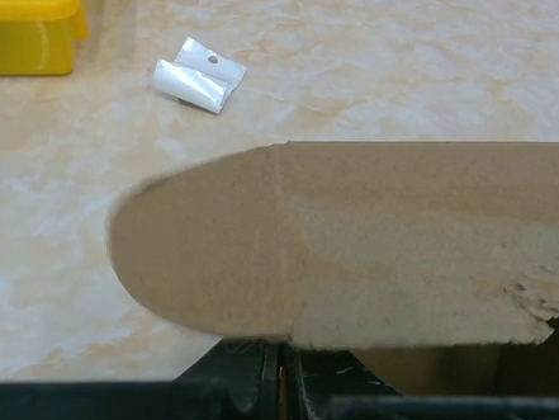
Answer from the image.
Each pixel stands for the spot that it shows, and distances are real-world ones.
Question: Could you work out the distance between pixel column 208, row 183 and pixel column 259, row 296?
Answer: 1.3 in

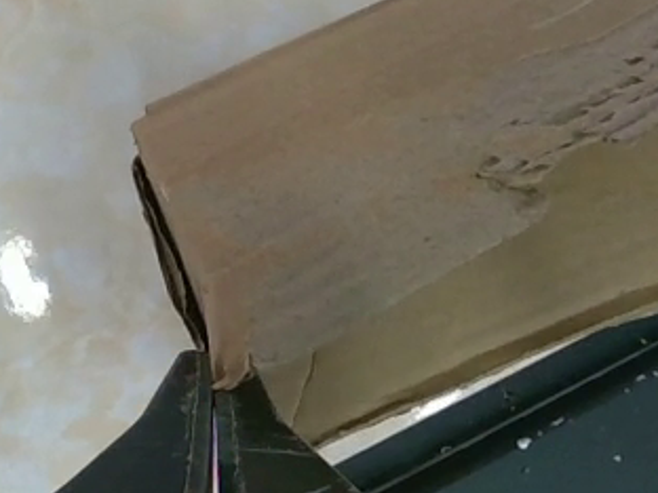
Question: Could you work out the distance between pixel column 264, row 418 and pixel column 543, row 395?
Answer: 7.6 in

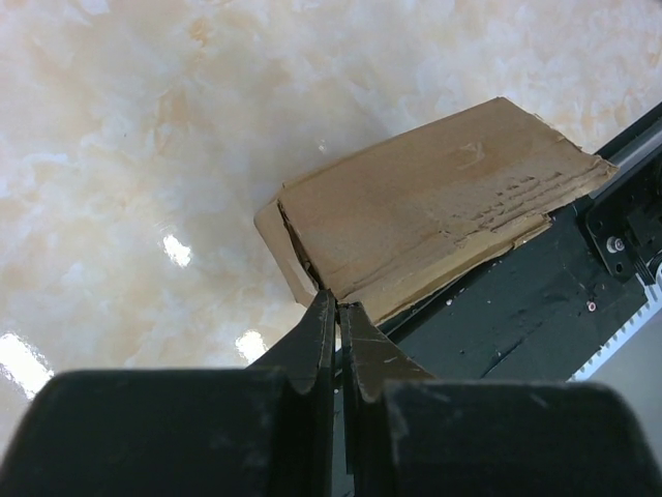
Question: Could you work out the distance between pixel column 548, row 42 and pixel column 229, row 217?
Answer: 10.9 in

